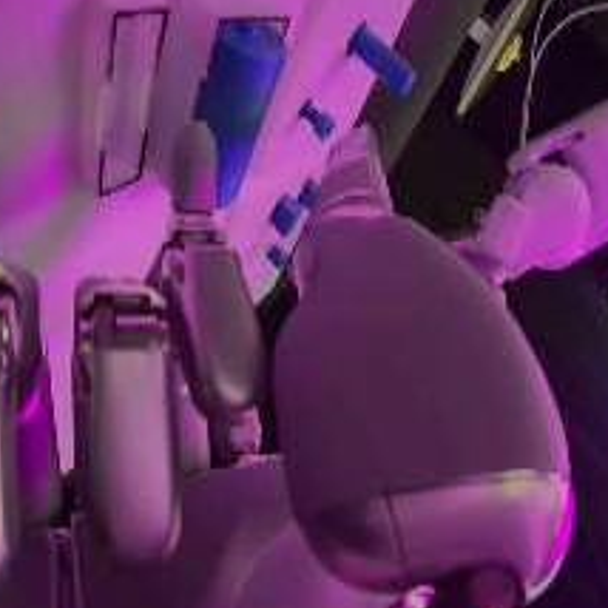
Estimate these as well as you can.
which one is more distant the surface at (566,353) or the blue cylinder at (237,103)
The surface at (566,353), I'd say.

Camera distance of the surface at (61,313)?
Approximately 15.6 cm.

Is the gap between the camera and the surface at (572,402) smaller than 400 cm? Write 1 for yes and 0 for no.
1

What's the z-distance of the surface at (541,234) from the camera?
The camera is 34.0 cm from the surface at (541,234).

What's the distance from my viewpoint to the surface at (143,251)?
Its depth is about 18.4 cm.

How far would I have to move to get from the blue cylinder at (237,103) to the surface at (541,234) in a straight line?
Close to 33.9 cm.

